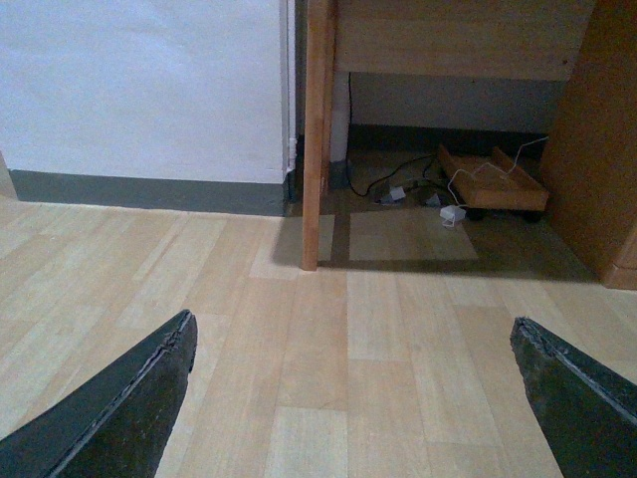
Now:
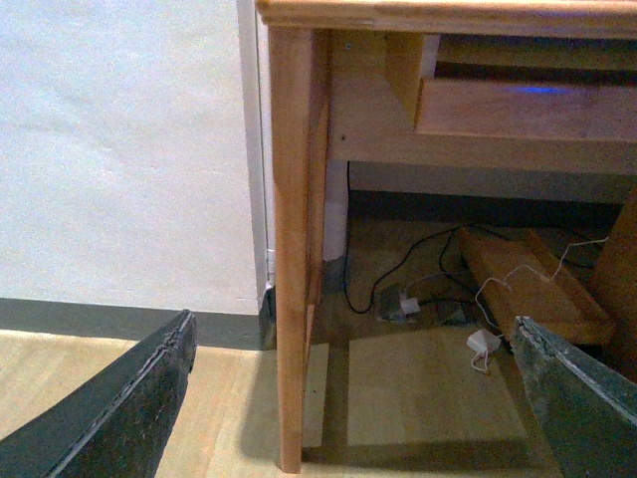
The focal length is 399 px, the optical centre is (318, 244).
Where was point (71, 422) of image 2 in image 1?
on the gripper
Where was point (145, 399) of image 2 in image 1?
on the gripper
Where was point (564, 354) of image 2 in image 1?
on the gripper
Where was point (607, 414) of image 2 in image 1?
on the gripper
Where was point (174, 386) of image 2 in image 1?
on the gripper
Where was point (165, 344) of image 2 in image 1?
on the gripper
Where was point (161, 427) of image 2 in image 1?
on the gripper
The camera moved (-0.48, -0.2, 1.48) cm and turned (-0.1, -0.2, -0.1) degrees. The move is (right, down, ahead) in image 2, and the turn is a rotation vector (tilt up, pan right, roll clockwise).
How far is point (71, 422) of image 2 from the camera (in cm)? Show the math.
In image 1: it moves with the camera, so can't triangulate
Estimated depth ≈ 6.4 cm
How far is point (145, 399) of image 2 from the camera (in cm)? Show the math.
In image 1: it moves with the camera, so can't triangulate
Estimated depth ≈ 7.7 cm
